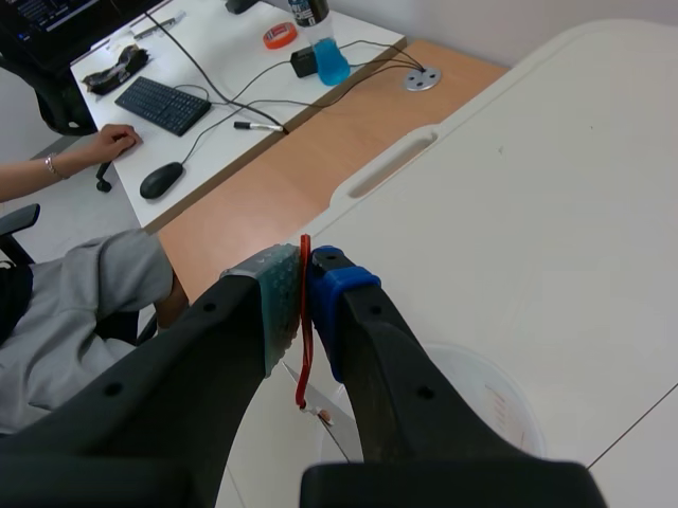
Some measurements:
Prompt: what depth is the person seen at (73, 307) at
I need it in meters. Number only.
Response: 1.002

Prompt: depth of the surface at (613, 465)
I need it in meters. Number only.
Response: 0.218

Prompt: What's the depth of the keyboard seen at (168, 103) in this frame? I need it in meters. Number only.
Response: 1.082

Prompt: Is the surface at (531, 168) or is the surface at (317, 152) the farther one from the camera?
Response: surface at (317, 152)

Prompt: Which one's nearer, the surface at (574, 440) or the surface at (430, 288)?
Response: surface at (574, 440)

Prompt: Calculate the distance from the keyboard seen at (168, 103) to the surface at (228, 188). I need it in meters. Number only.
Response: 0.433

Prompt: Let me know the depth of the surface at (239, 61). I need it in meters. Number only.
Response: 1.117

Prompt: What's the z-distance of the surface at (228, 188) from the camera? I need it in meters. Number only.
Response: 0.829

